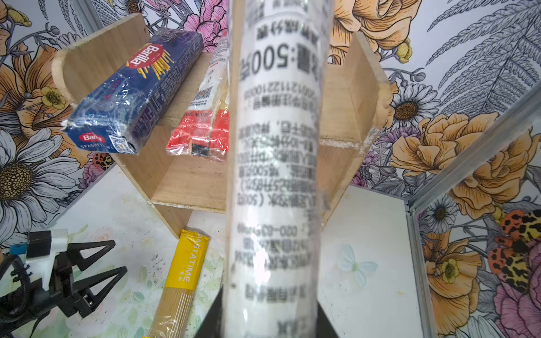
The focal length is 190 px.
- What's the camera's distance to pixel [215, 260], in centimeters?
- 55.4 centimeters or so.
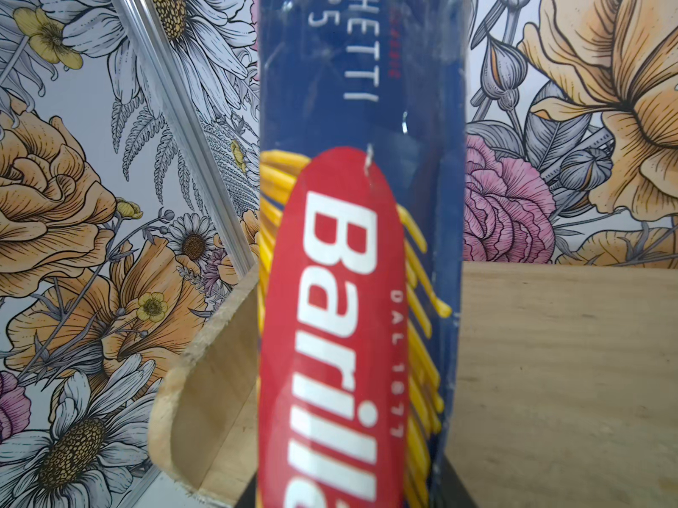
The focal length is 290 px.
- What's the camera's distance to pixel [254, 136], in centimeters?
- 56.0 centimeters or so.
